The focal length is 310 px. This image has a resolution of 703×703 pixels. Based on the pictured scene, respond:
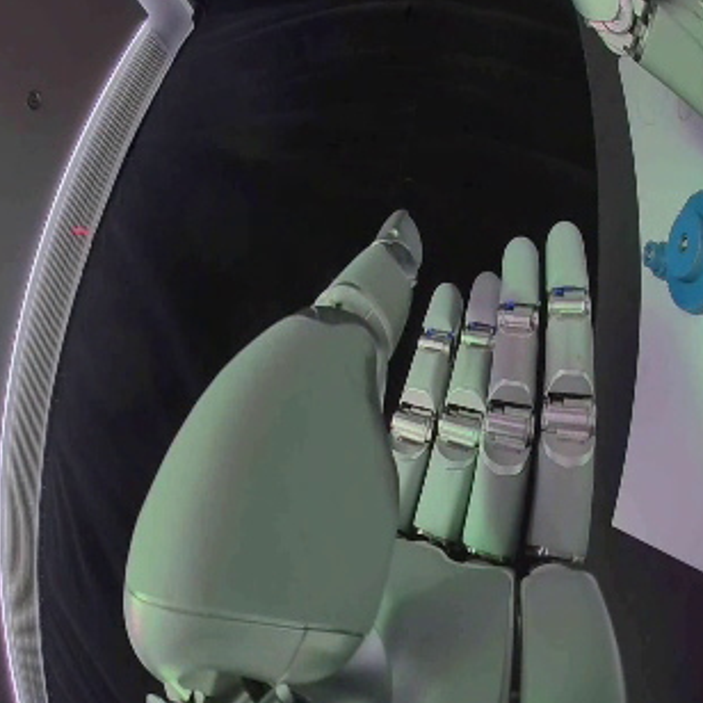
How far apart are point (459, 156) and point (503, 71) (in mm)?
227

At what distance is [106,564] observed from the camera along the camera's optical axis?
0.69 m

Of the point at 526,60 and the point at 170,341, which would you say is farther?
the point at 170,341

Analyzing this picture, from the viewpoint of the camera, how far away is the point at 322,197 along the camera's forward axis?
0.62 metres

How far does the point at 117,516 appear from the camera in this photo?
69.7cm

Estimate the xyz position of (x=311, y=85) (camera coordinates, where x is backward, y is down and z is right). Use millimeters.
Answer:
(-697, -560, -104)

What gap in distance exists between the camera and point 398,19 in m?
0.64

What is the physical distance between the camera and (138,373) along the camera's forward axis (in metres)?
0.74

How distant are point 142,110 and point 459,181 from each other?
1385mm

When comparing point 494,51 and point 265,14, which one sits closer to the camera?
point 494,51

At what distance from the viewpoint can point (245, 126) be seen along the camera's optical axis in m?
0.76

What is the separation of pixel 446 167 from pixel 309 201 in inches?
11.33

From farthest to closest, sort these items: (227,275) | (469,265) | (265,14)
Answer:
(265,14)
(227,275)
(469,265)

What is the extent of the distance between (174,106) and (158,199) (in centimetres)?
38.8

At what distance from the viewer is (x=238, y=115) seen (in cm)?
77.9

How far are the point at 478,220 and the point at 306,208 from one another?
34.7cm

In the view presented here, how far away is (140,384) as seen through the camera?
732 mm

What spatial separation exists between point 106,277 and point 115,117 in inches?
23.59

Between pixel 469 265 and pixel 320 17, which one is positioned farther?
pixel 320 17

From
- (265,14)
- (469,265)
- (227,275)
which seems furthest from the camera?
(265,14)

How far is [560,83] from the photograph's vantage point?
1.575 ft

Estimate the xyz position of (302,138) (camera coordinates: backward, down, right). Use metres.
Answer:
(-0.671, -0.410, -0.117)

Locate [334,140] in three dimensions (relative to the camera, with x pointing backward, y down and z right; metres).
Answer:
(-0.638, -0.381, -0.038)
